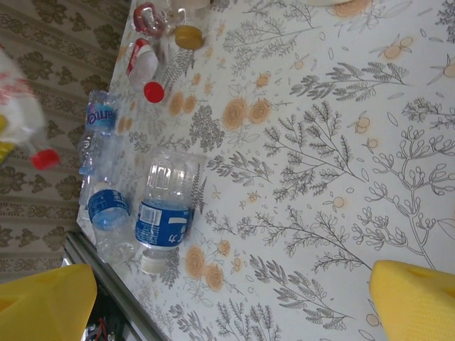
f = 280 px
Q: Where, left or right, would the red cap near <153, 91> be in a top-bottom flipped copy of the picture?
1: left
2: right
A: 1
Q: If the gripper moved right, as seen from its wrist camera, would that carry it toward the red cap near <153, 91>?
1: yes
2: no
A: 2
